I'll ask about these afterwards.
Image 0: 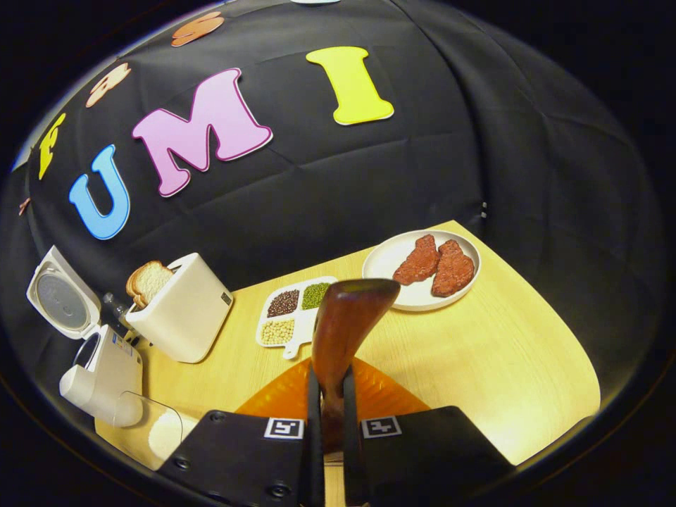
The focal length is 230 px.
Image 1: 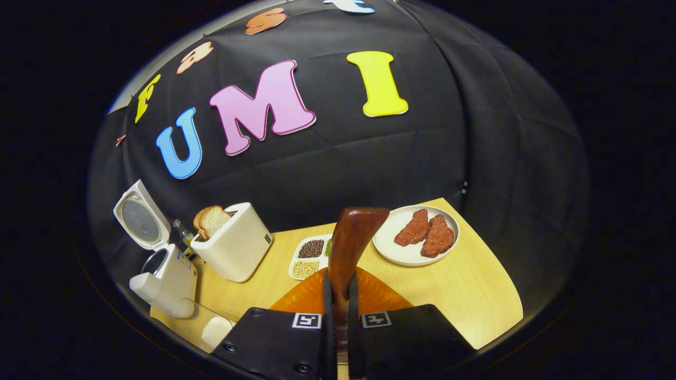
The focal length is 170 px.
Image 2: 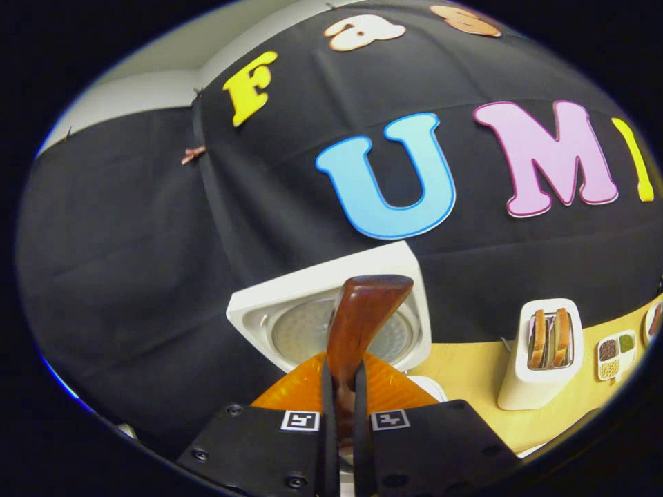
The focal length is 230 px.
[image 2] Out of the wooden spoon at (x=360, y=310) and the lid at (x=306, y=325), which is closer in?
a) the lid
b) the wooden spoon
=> b) the wooden spoon
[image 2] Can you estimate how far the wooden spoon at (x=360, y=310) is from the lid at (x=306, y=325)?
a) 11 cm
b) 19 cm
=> b) 19 cm
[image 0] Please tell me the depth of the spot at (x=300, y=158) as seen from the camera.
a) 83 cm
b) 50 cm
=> b) 50 cm
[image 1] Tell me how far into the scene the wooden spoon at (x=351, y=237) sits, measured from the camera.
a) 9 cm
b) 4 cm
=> a) 9 cm
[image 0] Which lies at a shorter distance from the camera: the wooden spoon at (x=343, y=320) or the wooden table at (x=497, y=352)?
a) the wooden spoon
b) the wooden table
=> a) the wooden spoon
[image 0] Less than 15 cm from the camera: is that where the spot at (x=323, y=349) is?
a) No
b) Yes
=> b) Yes
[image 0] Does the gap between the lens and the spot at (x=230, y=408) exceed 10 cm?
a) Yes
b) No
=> a) Yes
